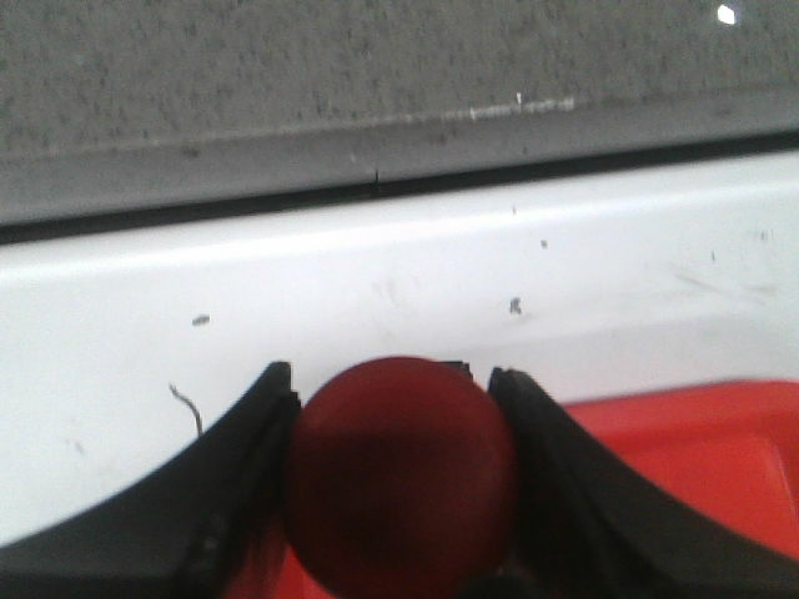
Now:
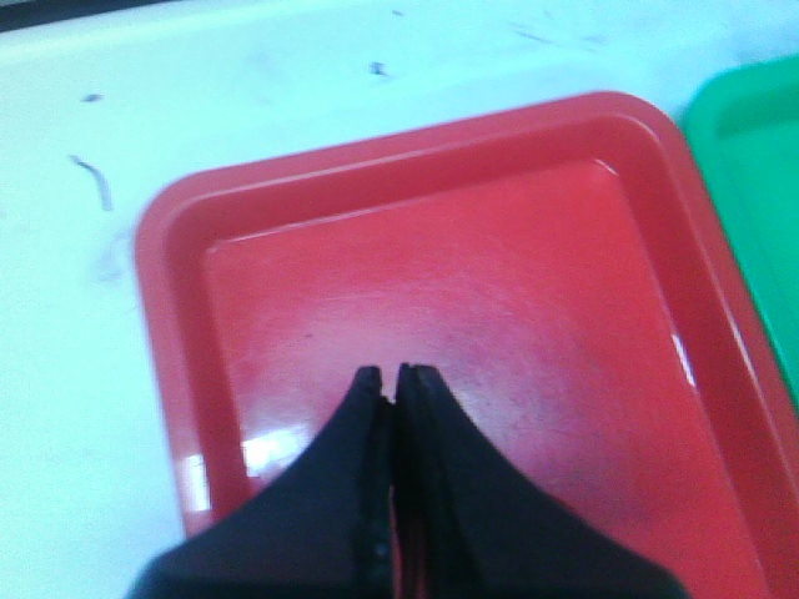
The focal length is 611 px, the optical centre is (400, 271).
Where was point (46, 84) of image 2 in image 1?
[154, 298]
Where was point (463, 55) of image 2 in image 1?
[614, 297]
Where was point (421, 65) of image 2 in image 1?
[565, 305]
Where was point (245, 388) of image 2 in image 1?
out of view
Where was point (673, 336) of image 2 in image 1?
out of view
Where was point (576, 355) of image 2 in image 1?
out of view
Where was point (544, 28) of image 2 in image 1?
[708, 271]
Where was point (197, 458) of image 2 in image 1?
out of view
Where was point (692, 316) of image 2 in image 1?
out of view
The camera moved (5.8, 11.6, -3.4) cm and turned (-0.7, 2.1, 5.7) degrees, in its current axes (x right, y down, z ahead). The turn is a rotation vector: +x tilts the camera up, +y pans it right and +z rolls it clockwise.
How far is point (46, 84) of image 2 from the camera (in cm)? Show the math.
Match in image 1: (154, 298)
Lens distortion: small
Without the rotation = (154, 298) rotated by (0.7, -2.1, -5.7) degrees = (131, 317)
Disparity in y = 317 − 84 = 233 px
Pixels from centre = 317 − 271 = 46 px
Depth = (focal length × move down − pixels from centre × move ahead) ÷ disparity = (611 × 11.6 − 46 × (-3.4)) ÷ 233 = (7087.6 − (-156.4)) ÷ 233 = 7244 ÷ 233 = 31.1 cm
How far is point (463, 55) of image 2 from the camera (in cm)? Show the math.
Match in image 1: (614, 297)
Lens distortion: small
Without the rotation = (614, 297) rotated by (0.7, -2.1, -5.7) degrees = (590, 269)
Disparity in y = 269 − 55 = 214 px
Pixels from centre = 269 − 271 = -2 px
Depth = (focal length × move down − pixels from centre × move ahead) ÷ disparity = (611 × 11.6 − (-2) × (-3.4)) ÷ 214 = (7087.6 − 6.8) ÷ 214 = 7080.8 ÷ 214 = 33.1 cm
